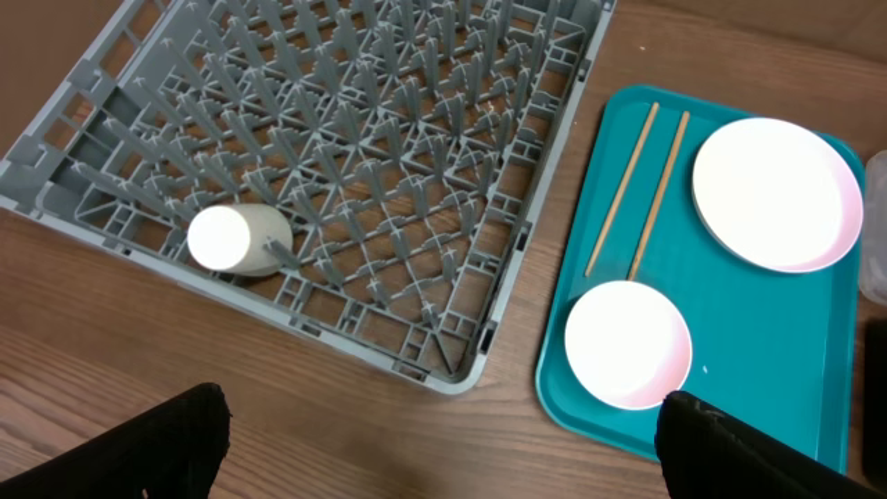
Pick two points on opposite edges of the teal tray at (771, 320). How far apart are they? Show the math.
True span ≈ 30.4 cm
Edge pixels: (565, 253), (854, 320)
Apparent span = sqrt((854 - 565)^2 + (320 - 253)^2) = 297 px
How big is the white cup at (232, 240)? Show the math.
True span ≈ 9.6 cm
Edge pixels: (187, 240), (293, 240)
Apparent span = 293 - 187 = 106 px
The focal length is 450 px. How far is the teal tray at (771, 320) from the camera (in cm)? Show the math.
Distance from the camera = focal length * true span / apparent span = 450 * 30.4 / 297 = 46.1 cm
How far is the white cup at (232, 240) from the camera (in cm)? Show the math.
Distance from the camera = focal length * true span / apparent span = 450 * 9.6 / 106 = 40.8 cm
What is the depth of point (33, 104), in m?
0.539
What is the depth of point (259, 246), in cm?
40.8
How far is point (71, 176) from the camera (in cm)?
47.6
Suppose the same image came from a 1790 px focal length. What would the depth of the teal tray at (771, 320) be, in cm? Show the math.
Distance from the camera = focal length * true span / apparent span = 1790 * 30.4 / 297 = 183.2 cm
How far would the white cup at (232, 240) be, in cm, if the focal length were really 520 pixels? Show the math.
Distance from the camera = focal length * true span / apparent span = 520 * 9.6 / 106 = 47.1 cm
